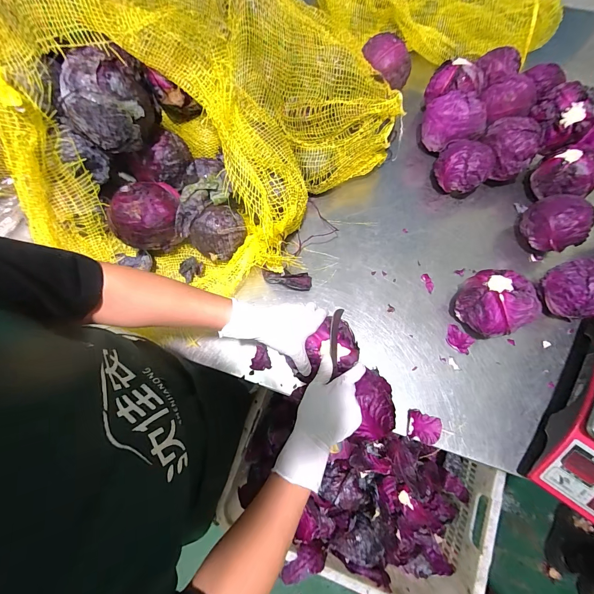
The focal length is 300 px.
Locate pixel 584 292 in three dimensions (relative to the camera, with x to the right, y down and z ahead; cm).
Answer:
(46.8, -0.7, 48.5)

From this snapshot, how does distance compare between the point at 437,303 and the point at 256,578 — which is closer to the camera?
the point at 256,578

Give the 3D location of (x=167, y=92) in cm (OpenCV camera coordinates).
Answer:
(-23.2, -36.8, 53.4)

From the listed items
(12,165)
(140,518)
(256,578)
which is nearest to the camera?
(140,518)

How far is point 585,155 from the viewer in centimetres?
55.9

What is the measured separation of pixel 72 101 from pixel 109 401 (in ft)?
1.489

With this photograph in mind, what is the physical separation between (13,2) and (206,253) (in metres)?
0.422

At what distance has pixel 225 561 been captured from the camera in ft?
1.003

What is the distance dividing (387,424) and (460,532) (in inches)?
18.35

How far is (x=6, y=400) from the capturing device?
0.203 meters

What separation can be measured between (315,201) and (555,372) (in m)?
0.558

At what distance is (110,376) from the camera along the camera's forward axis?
283 mm

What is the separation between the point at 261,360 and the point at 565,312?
0.539 metres

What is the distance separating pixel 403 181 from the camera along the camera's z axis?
0.679 metres

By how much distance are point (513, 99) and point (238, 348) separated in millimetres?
754

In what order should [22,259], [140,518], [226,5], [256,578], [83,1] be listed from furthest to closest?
[226,5] > [83,1] > [256,578] > [22,259] > [140,518]

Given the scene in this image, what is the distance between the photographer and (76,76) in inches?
16.92

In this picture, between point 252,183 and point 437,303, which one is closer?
point 252,183

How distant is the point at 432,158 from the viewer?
70.4cm

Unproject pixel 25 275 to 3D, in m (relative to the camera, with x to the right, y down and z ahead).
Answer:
(-0.233, -0.019, 0.255)

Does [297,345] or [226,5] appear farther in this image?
[226,5]

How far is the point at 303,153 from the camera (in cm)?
59.6

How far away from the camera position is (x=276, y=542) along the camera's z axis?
1.039 feet
